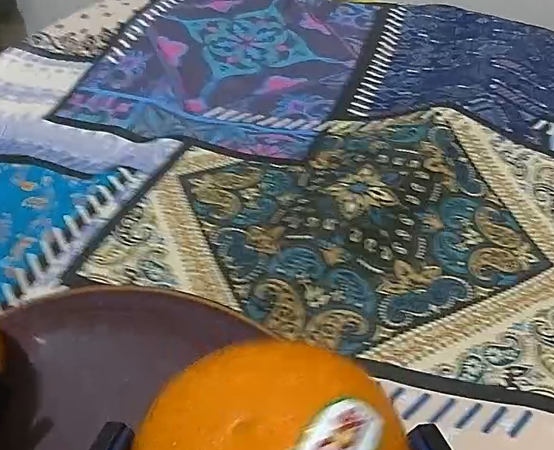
<question>Q: distance between the point at (x=367, y=20) and the point at (x=220, y=140)? (in centimeters) Number only.</question>
<answer>20.9</answer>
<question>Now find how far the point at (x=335, y=317) is from the point at (x=97, y=29). (in centimeters) Number only.</question>
<answer>34.2</answer>
<question>How far does the camera sit from the point at (x=97, y=29)? (in centimeters) Number only.</question>
<answer>38.6</answer>
<question>How far apart are the point at (x=479, y=413) and the point at (x=56, y=243) in real space, point to point? (in centimeters) Number only.</question>
<answer>20.7</answer>
<question>depth of the point at (x=335, y=317)
(in centimeters) Number only.</question>
<answer>19.7</answer>
<question>Which of the point at (x=367, y=20) or the point at (x=479, y=413) is the shorter distance from the camera?</question>
<answer>point at (x=479, y=413)</answer>
<question>Which one's further back, the point at (x=220, y=140) or the point at (x=56, y=243)?</question>
<answer>point at (x=220, y=140)</answer>
<question>Check: the point at (x=268, y=28) nearer than 20 cm to camera? Yes or no?</question>
<answer>no</answer>
